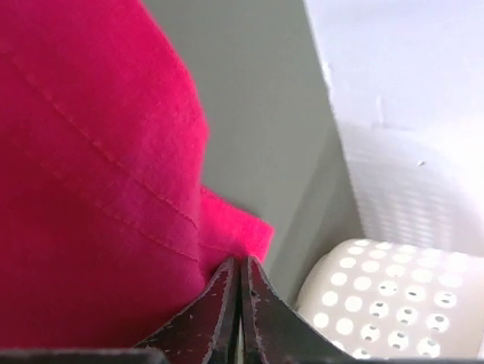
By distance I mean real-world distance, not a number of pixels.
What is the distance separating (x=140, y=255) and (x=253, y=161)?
0.057 meters

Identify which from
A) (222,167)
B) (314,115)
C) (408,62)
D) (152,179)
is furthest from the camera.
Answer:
(314,115)

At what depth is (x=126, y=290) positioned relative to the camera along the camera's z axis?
105 mm

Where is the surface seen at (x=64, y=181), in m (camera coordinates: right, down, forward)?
(-0.034, 0.000, 0.087)

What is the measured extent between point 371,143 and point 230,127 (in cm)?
10.9

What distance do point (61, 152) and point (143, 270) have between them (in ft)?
0.120

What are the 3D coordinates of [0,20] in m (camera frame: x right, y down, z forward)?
(-0.038, -0.026, 0.072)

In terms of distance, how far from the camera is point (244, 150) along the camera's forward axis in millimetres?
142

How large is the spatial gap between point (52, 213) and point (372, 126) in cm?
15.5

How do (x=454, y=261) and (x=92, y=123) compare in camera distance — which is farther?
(x=454, y=261)

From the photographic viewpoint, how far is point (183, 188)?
114mm

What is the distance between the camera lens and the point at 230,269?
0.122 m

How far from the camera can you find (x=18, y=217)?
8.2 cm

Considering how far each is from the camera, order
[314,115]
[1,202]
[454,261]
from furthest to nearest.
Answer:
[454,261] → [314,115] → [1,202]

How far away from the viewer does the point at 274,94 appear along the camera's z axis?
15.0cm

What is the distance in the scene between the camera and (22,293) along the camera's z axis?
8.5 cm

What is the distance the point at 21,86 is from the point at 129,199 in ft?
0.109

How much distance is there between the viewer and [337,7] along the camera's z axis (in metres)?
0.149

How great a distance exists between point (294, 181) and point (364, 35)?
62 millimetres

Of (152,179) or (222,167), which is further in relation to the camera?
(222,167)

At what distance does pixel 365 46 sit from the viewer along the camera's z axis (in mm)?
160

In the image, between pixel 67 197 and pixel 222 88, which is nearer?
pixel 67 197

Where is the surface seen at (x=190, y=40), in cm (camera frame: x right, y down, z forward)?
(-1.2, -3.3, 10.6)
